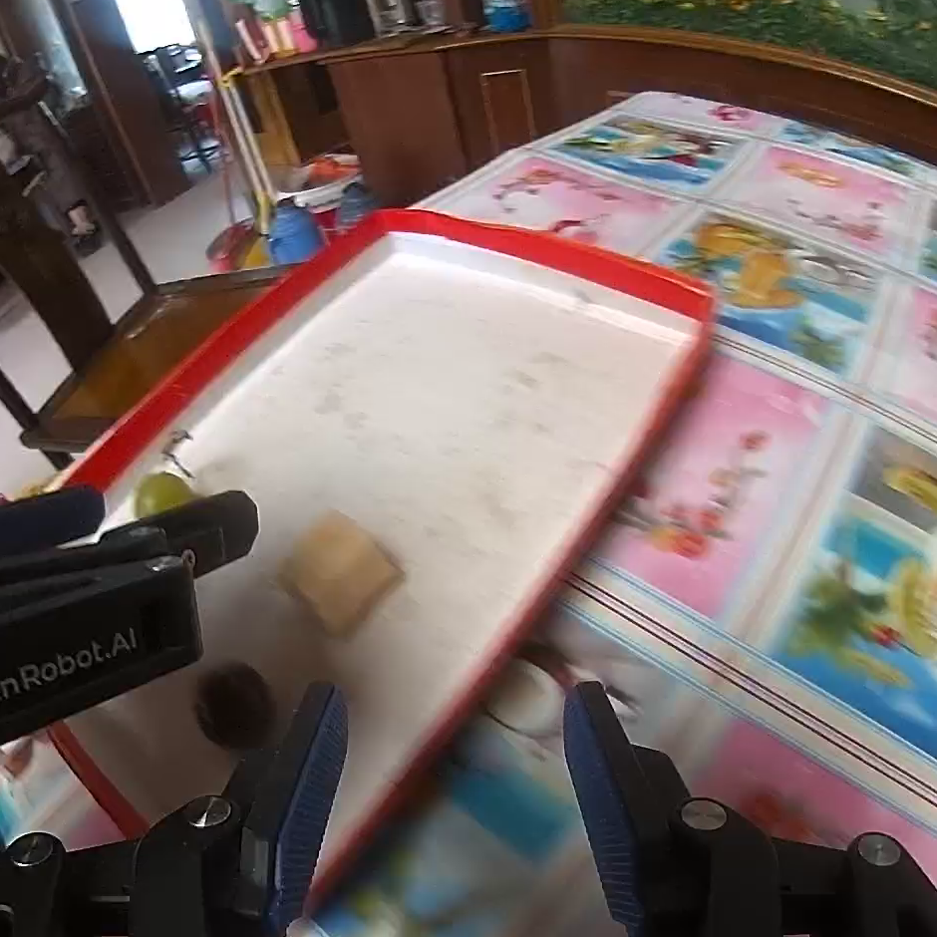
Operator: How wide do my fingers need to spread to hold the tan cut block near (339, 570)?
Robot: 1.3 inches
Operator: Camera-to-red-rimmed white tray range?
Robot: 10.1 inches
